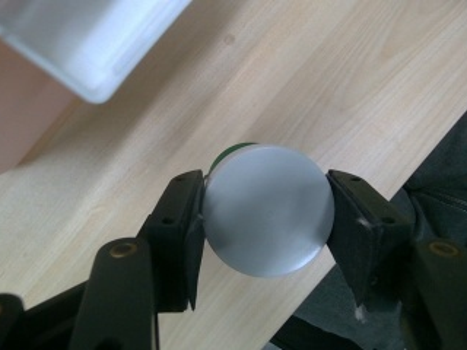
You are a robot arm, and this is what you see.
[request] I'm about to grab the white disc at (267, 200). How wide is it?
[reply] around 37 mm
